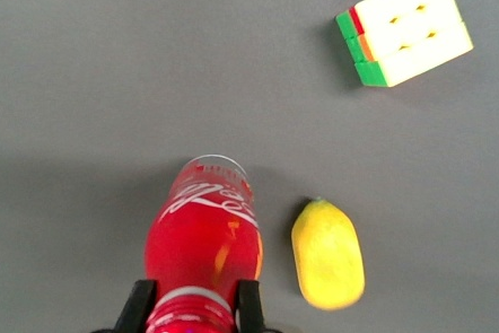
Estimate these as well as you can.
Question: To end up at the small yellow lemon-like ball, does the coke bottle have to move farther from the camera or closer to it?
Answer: farther

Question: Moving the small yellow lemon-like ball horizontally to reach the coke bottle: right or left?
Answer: left

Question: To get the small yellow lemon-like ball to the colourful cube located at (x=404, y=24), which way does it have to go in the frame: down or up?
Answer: up

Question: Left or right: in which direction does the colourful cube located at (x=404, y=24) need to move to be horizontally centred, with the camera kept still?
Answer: left

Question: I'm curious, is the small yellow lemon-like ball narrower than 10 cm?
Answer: Yes

